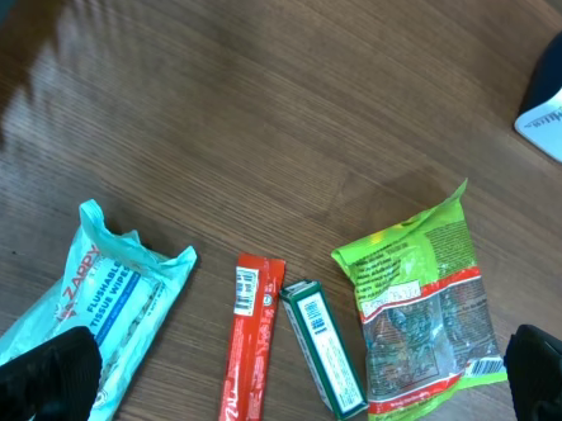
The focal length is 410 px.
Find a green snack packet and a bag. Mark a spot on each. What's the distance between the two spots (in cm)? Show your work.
Green snack packet: pixel (410, 266), depth ≈ 30.3 cm
Bag: pixel (114, 293), depth ≈ 24.1 cm
Difference in the image plane ≈ 19.0 cm
Depth difference = 30.3 - 24.1 = 6.2 cm
Distance = √(difference in the image plane² + depth difference²) = √(19.0² + 6.2²) = 20.0 cm
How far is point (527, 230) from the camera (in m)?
0.395
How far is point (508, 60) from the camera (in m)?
0.410
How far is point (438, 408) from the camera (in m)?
0.343
